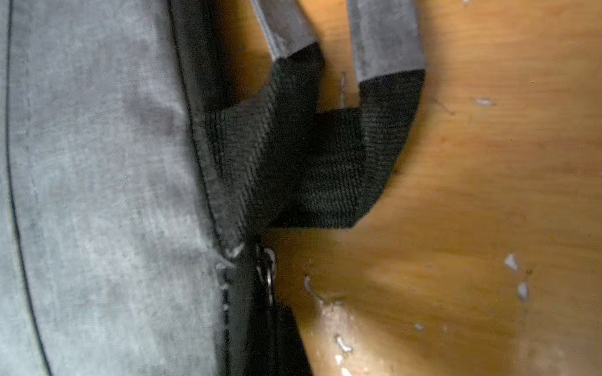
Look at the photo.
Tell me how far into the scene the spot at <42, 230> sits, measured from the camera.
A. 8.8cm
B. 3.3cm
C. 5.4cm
A
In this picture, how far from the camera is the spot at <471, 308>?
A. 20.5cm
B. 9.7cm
B
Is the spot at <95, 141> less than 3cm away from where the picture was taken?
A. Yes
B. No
B
